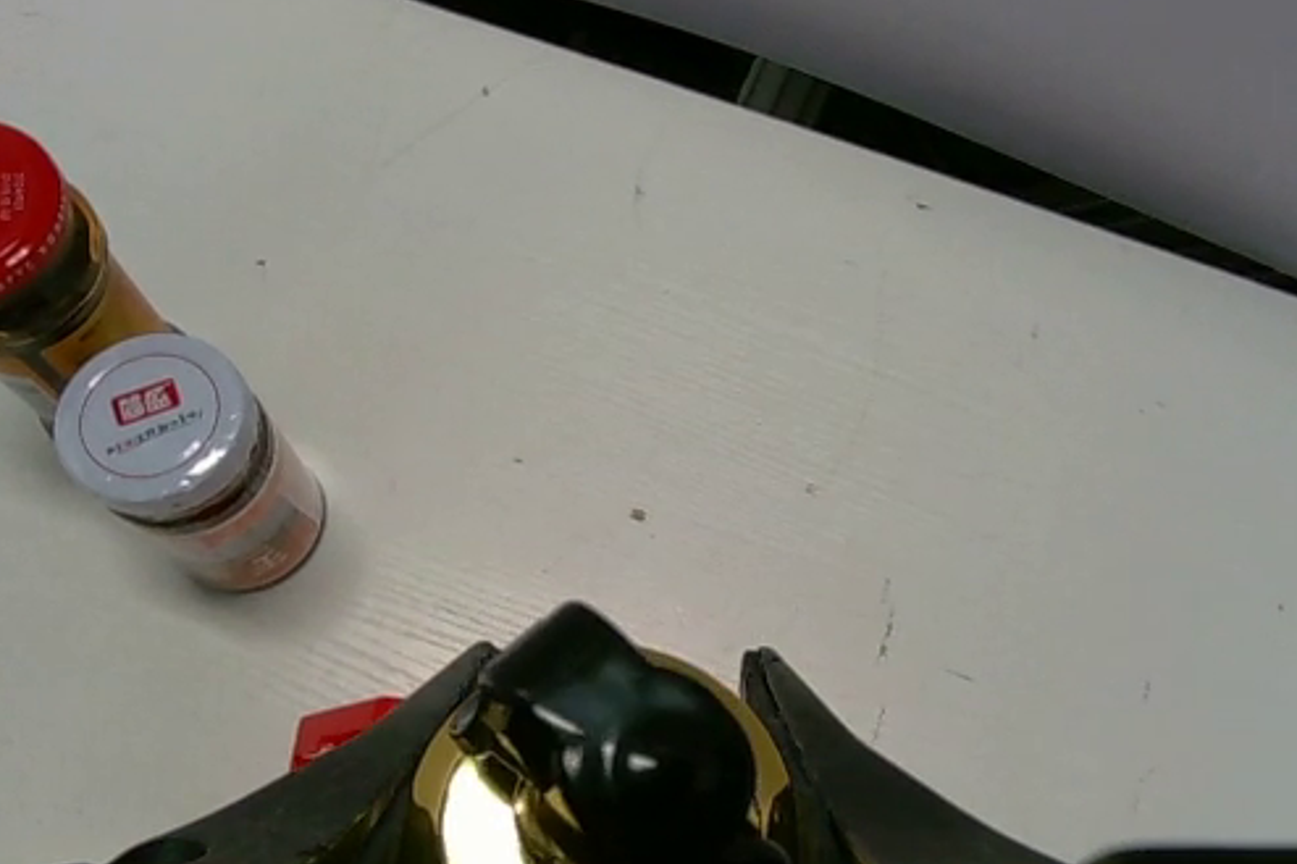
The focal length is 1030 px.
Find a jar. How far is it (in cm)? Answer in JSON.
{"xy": [161, 429], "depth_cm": 32.7}
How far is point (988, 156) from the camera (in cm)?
51.9
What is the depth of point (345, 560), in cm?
41.4
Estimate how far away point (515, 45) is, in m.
0.509
